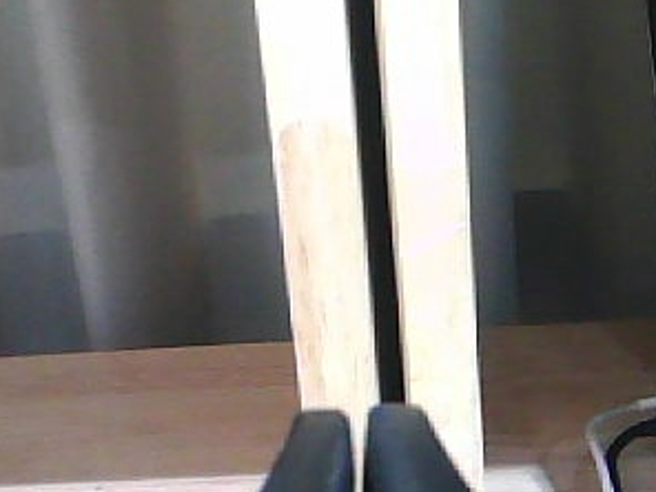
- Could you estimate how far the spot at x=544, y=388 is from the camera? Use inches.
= 19.5
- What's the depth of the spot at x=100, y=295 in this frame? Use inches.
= 25.4
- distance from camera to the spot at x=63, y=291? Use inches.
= 25.8
